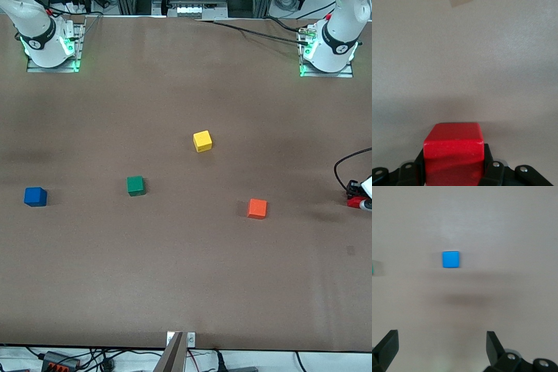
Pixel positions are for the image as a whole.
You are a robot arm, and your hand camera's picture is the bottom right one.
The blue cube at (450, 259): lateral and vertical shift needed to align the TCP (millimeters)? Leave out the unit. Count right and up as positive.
5, 87
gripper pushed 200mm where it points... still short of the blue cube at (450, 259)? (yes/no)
yes
